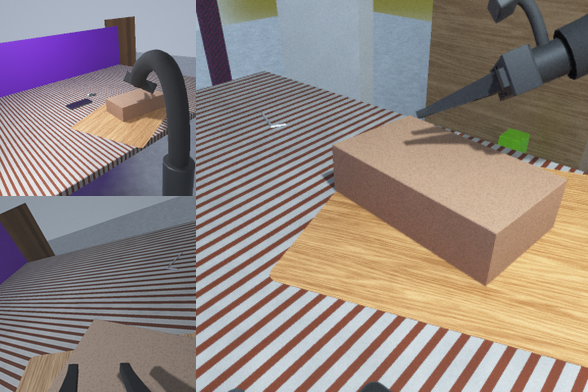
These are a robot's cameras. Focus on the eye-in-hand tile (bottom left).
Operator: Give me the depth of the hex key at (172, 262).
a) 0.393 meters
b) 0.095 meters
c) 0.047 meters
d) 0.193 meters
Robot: a
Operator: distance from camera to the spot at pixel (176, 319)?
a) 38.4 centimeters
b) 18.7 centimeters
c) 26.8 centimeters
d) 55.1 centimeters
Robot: c
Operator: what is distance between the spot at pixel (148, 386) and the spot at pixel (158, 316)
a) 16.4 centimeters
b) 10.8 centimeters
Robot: a
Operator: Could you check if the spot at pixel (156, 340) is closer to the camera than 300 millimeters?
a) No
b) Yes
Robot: b
